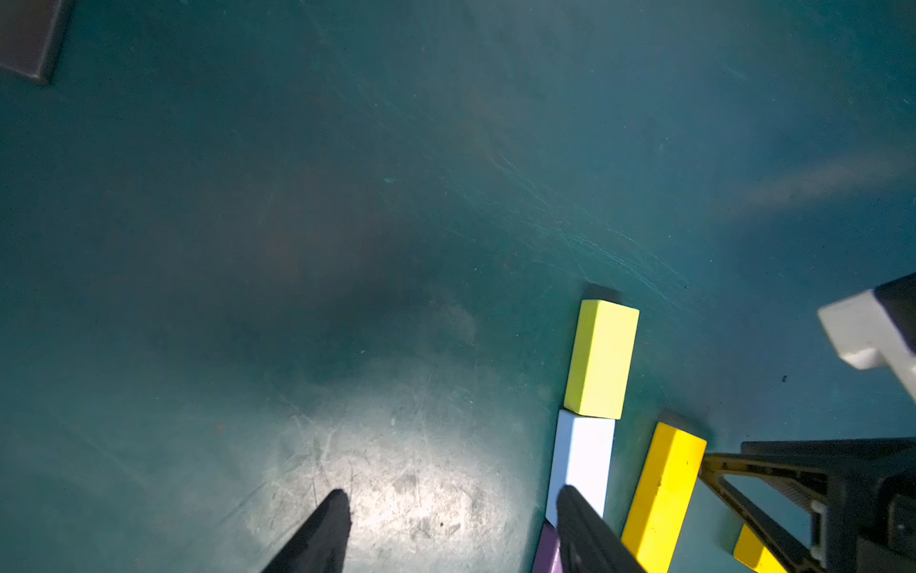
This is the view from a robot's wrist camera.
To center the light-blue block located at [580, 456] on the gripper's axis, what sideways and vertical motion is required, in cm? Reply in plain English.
To line the gripper up with the light-blue block located at [580, 456] in its own frame, it should move 6.9 centimetres to the right and 5.8 centimetres down.
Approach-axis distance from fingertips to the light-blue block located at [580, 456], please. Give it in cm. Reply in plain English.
Measured along the approach axis, the fingertips are short of the light-blue block located at [580, 456] by 5.8 centimetres.
